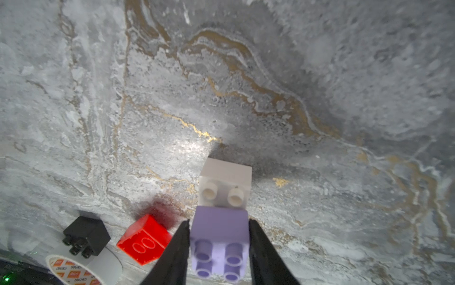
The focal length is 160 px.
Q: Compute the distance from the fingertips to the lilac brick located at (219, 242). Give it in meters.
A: 0.016 meters
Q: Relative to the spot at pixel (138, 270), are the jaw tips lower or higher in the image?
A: higher
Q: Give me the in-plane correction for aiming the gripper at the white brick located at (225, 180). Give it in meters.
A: right 0.002 meters, then up 0.025 meters
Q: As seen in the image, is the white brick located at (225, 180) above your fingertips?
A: yes
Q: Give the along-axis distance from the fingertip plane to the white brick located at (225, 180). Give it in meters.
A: 0.012 meters
